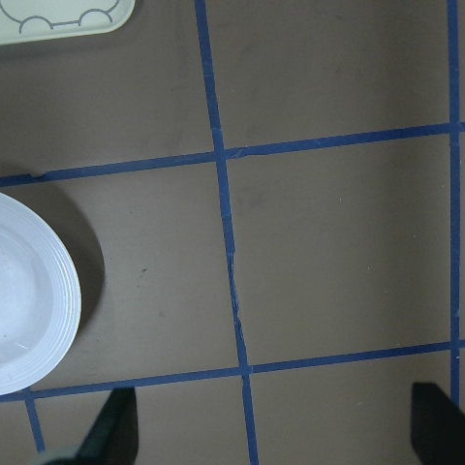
What's the distance from my viewpoint to the white round plate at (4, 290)?

The camera is 468 millimetres from the white round plate.

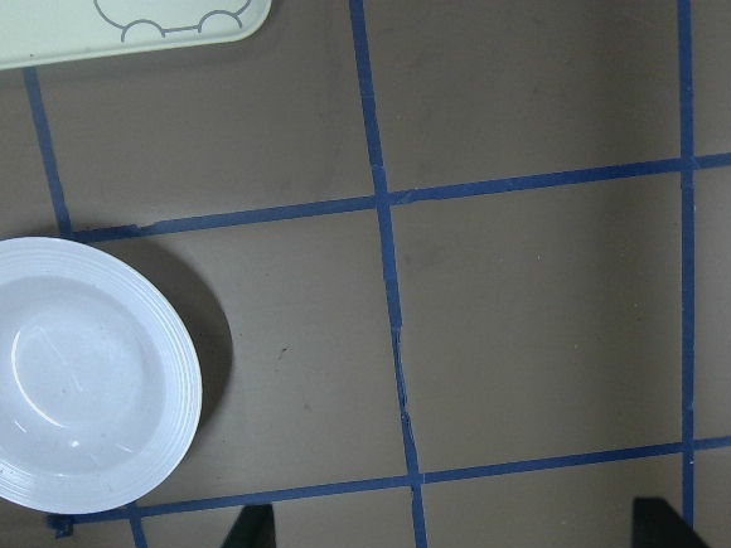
What's the distance from my viewpoint to the white round plate at (102, 377)?

The camera is 469 millimetres from the white round plate at (102, 377).

